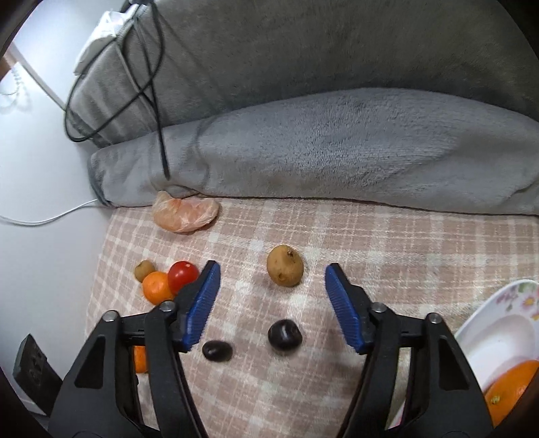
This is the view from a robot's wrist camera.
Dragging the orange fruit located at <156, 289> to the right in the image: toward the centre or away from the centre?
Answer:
Toward the centre
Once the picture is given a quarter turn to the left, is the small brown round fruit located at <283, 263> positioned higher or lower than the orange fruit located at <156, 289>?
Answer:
Higher
